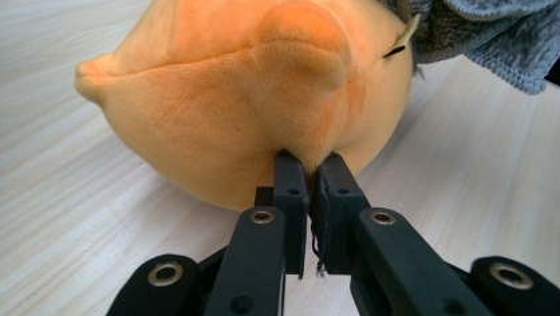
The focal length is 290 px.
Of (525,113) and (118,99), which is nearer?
(118,99)

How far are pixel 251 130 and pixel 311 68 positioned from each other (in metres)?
0.03

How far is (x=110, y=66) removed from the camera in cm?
10.7

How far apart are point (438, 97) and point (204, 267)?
0.27 meters

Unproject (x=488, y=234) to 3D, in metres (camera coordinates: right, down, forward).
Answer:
(0.131, 0.048, 0.180)

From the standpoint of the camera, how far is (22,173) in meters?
0.16

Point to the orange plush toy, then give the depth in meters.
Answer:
(245,98), 0.091 meters

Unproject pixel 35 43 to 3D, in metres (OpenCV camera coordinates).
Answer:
(-0.189, -0.088, 0.224)

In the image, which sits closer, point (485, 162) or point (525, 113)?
point (485, 162)

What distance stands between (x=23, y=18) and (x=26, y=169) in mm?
162

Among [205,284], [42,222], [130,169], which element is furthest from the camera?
[130,169]

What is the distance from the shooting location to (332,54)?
0.262 feet

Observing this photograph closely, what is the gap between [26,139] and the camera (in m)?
0.17

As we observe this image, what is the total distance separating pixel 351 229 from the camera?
2.97 inches

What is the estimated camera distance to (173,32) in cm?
9.8

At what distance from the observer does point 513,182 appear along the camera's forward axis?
21.1 centimetres

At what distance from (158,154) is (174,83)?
2.8 centimetres

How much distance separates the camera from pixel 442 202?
0.19 metres
